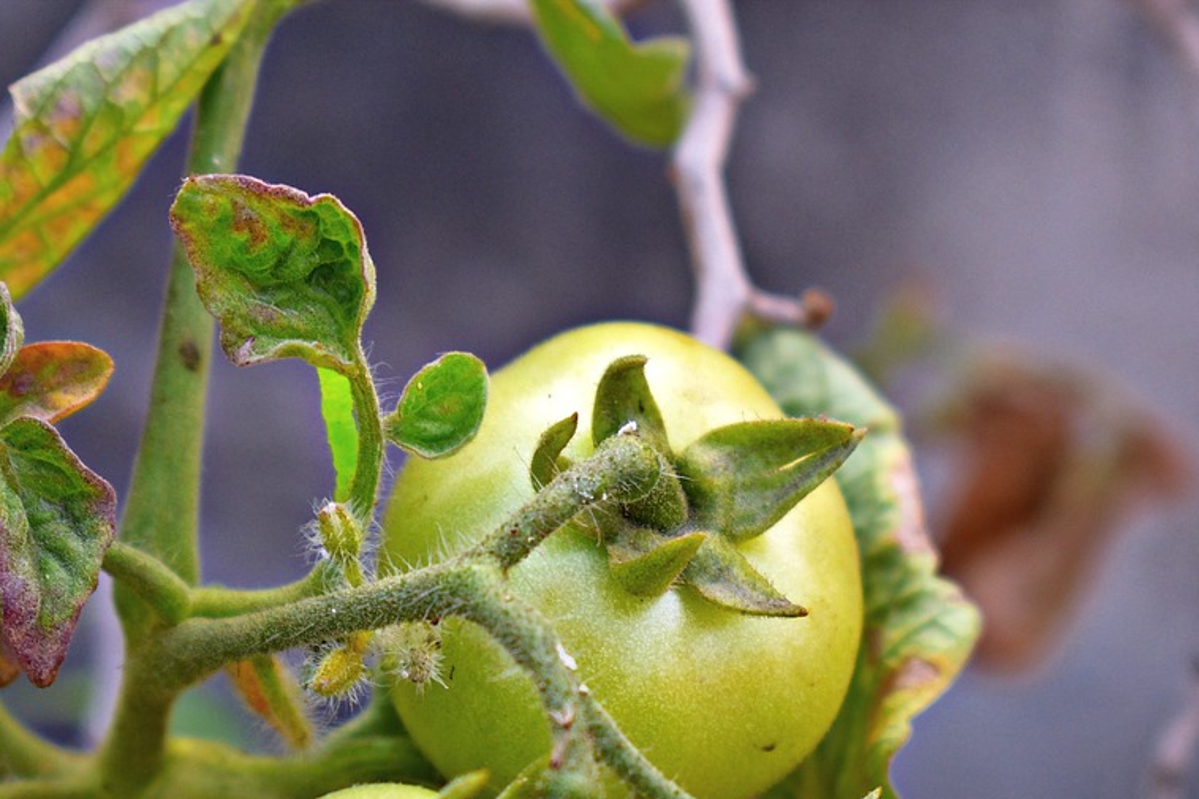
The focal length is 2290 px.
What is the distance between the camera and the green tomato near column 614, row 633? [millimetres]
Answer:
~230 mm
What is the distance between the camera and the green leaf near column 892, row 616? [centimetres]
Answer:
~27.8 cm
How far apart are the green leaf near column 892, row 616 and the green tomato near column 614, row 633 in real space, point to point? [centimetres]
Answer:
~5.9 cm
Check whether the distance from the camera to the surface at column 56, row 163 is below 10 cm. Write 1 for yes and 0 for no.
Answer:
0
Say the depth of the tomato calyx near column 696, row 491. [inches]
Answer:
~9.2 in
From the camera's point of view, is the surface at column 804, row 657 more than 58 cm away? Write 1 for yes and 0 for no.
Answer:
0
